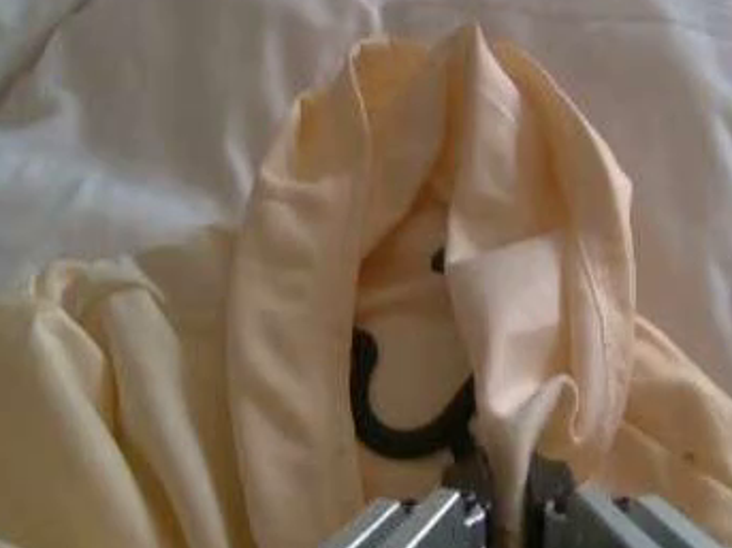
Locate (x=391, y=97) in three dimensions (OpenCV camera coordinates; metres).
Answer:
(0.017, -0.079, 0.411)

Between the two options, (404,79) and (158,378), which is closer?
(158,378)

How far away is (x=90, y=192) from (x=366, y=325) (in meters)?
0.222

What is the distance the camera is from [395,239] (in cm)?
37.5

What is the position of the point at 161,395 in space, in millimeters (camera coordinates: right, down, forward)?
(-93, 42, 340)

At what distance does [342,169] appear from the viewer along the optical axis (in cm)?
39.4

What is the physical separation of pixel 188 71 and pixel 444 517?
421 millimetres

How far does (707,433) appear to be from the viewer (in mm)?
257

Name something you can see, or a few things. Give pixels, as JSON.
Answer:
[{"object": "hanger", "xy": [391, 438]}]

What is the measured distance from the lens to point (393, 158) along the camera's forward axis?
387mm

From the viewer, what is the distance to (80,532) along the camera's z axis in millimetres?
298

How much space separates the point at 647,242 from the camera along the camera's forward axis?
33.0 centimetres

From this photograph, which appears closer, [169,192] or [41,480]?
[41,480]

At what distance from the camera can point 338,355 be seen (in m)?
0.335

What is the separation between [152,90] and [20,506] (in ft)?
0.908

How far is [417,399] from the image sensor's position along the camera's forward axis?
31.3 cm

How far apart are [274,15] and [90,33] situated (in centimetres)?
16.8

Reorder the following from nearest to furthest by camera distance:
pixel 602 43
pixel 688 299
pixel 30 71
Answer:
1. pixel 688 299
2. pixel 602 43
3. pixel 30 71
